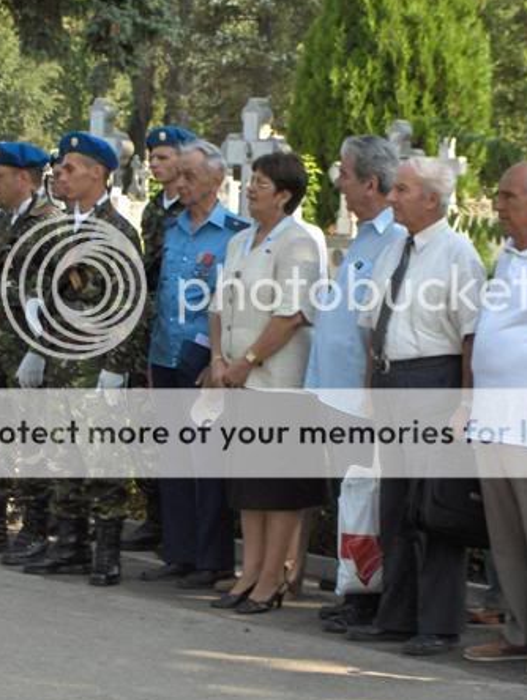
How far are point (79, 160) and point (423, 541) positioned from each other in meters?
2.68

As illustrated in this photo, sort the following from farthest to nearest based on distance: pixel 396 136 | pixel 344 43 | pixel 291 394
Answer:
pixel 344 43 > pixel 396 136 > pixel 291 394

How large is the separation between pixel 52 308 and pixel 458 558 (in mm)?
2561

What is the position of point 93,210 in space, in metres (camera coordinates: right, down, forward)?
(-0.80, -0.66, 9.78)

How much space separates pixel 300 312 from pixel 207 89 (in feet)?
134

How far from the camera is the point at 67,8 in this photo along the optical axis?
738 inches

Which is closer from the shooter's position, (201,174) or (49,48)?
(201,174)

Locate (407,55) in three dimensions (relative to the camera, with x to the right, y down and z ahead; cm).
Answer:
(217, -442, 3109)

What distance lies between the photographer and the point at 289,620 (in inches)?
354

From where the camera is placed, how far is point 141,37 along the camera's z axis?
18723mm

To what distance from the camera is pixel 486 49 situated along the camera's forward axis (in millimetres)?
32900

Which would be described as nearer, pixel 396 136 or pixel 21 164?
pixel 21 164

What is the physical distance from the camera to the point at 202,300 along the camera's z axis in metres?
9.84

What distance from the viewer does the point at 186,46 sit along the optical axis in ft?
155

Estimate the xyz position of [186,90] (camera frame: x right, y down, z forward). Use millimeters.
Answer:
(-1813, -6149, 49031)

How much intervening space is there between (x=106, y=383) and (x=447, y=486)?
221cm

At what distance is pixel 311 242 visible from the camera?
912 cm

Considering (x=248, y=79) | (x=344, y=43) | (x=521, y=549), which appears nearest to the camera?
(x=521, y=549)

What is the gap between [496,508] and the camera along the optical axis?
785 cm

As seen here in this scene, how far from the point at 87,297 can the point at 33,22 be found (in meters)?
9.95

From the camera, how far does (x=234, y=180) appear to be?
85.3 feet

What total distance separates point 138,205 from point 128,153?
11.5ft
